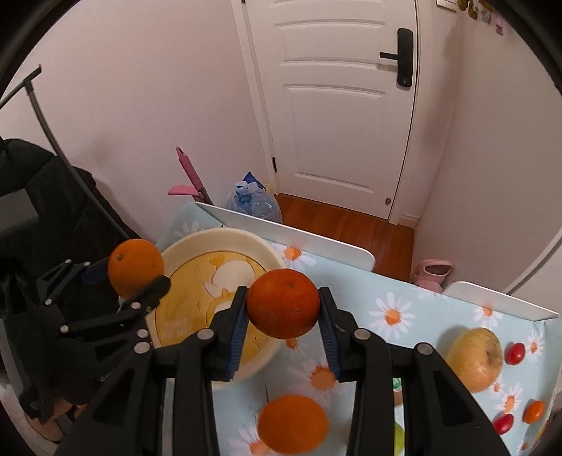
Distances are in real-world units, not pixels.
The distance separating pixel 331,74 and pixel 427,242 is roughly 895 millimetres.
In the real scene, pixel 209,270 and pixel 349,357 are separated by 237 millimetres, point to point.
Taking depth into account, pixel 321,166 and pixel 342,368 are 1224 millimetres apart.
